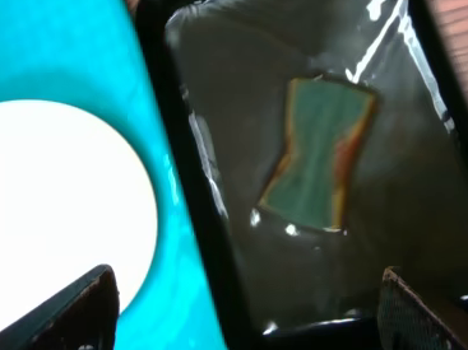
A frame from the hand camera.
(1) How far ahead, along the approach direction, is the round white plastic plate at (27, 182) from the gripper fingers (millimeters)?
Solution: 234 mm.
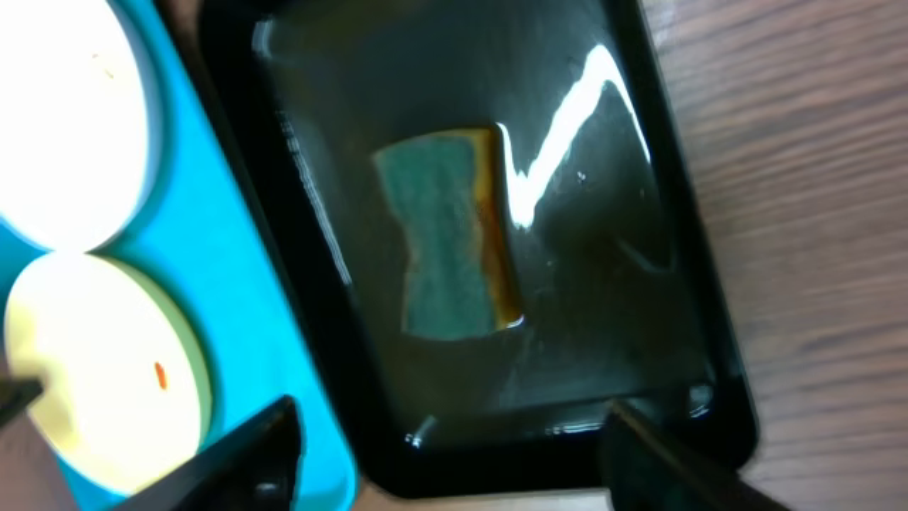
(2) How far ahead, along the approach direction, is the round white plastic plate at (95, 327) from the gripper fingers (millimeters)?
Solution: 216 mm.
